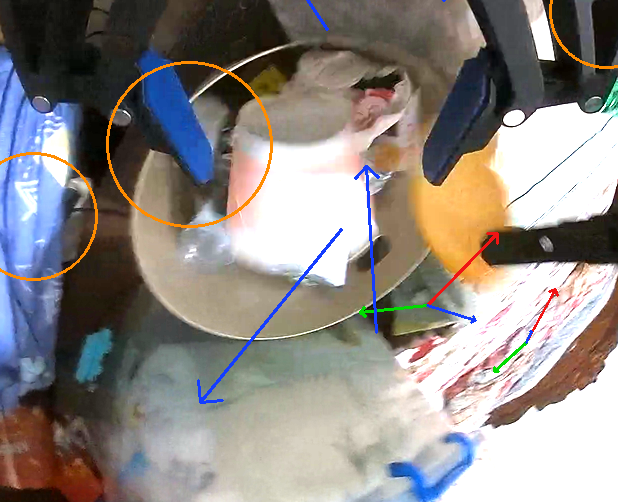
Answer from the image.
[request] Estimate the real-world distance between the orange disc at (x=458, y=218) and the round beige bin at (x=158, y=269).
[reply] The distance is about 6.5 inches.
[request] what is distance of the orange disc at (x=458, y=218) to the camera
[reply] That's 5.9 inches.
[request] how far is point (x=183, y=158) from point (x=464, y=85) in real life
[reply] Best guess: 3.5 inches.
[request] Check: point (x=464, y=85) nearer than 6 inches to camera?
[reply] Yes
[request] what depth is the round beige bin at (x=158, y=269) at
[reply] Close to 6.3 inches.
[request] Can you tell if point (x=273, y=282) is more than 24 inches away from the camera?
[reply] No
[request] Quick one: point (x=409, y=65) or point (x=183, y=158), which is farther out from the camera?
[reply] Point (x=409, y=65), it's more distant.
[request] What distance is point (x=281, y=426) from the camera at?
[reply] The camera is 8.6 inches from point (x=281, y=426).
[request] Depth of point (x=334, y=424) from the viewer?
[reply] The camera is 9.7 inches from point (x=334, y=424).
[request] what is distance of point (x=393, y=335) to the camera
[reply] It's about 22.2 inches away.
